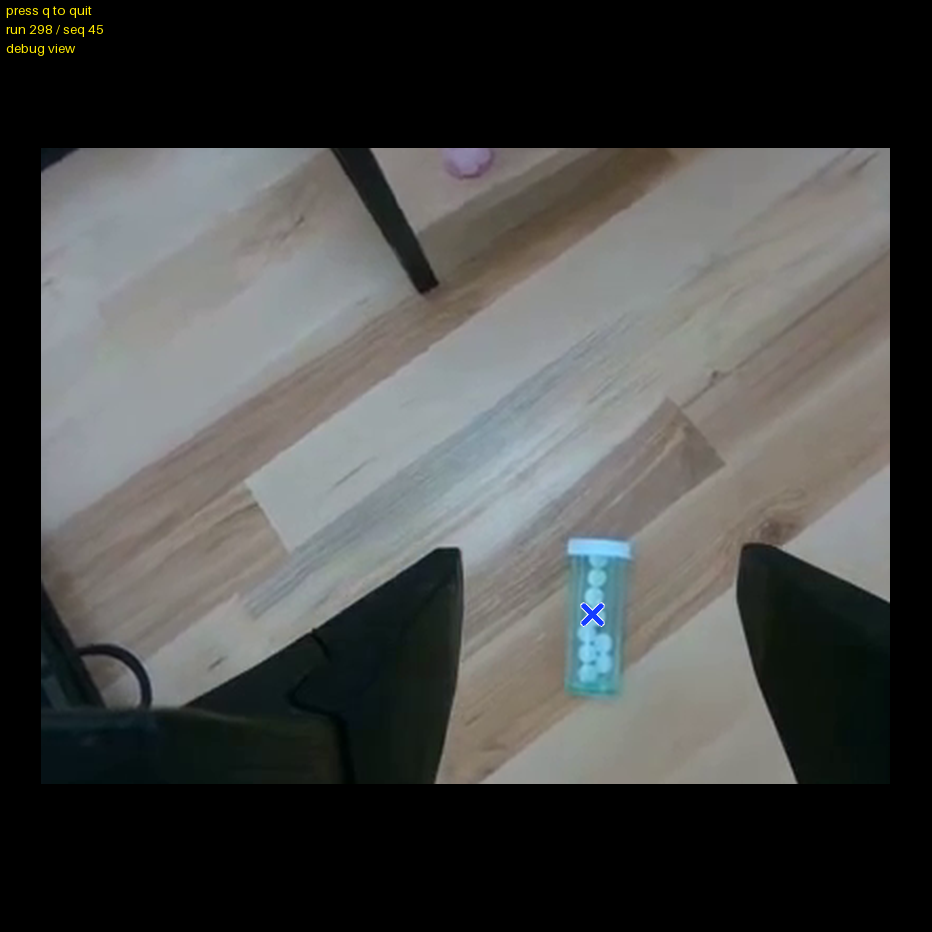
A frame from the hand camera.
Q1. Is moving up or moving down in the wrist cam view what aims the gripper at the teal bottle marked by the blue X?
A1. Down

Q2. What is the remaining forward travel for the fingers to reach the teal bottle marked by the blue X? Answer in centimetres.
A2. 14.8 centimetres

